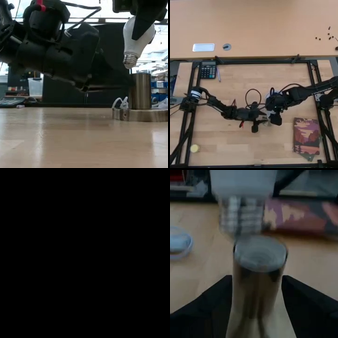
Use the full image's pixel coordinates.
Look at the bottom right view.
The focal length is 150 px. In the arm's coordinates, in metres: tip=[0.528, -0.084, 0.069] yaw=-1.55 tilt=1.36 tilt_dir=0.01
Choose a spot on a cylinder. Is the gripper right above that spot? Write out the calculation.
Cylinder: at (260, 270)
Where the gripper would land: (256, 281)
Offset right in the picture ≈ 0.001 m
Offset up in the picture ≈ -0.007 m (as if seen from straight overhead; perspective puts the point's pixel above the landing spot)
Picture right, in the arm's axes = (cos(yaw), sin(yaw)) = (cos(-1.55), sin(-1.55)) = (0.021, -1.000)
Picture up, in the arm's axes = (-sin(yaw), cos(yaw)) = (1.000, 0.021)
Move = offset right * picture right + offset up * picture up = 0.001 * (0.021, -1.000) + (-0.007) * (1.000, 0.021) = (-0.007, -0.001) m
Goal = tip + move = (0.528, -0.084) + (-0.007, -0.001) = (0.521, -0.085) m
Length of the move = sqrt((-0.007)^2 + (-0.001)^2) = 0.007 m
Lined up (within 0.02 m)? 0.007 < 0.02, so yes
